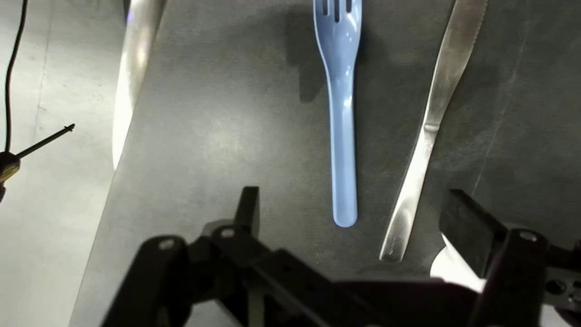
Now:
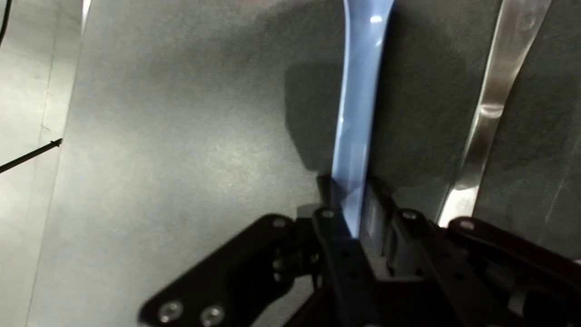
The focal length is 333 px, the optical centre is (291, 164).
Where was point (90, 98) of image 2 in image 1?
[147, 110]
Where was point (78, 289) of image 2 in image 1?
[127, 251]
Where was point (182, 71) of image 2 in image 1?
[216, 93]
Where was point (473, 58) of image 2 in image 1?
[420, 91]
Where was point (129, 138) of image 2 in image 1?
[174, 140]
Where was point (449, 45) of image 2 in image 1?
[404, 82]
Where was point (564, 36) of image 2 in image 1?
[479, 79]
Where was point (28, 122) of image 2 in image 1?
[25, 103]
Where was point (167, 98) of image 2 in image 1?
[204, 112]
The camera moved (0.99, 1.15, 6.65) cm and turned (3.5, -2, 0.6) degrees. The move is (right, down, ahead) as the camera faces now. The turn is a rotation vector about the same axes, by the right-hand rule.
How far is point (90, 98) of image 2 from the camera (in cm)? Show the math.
Match in image 1: (147, 110)
Lens distortion: small
With the camera's turn undone = (147, 110) rotated by (-3.5, 2, -0.6) degrees = (161, 133)
Parallax in x = 161 - 90 = 71 px
Pixels from centre = 161 - 291 = -130 px
Depth = (focal length * move right - pixels from centre * move ahead) / parallax = (333 * 0.99 - (-130) * 6.65) / 71 = (329.67 - (-864.5)) / 71 = 1194.17 / 71 = 16.8 cm
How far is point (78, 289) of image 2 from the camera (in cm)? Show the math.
Match in image 1: (127, 251)
Lens distortion: small
With the camera's turn undone = (127, 251) rotated by (-3.5, 2, -0.6) degrees = (139, 273)
Parallax in x = 139 - 78 = 61 px
Pixels from centre = 139 - 291 = -152 px
Depth = (focal length * move right - pixels from centre * move ahead) / parallax = (333 * 0.99 - (-152) * 6.65) / 61 = (329.67 - (-1010.8)) / 61 = 1340.47 / 61 = 22.0 cm
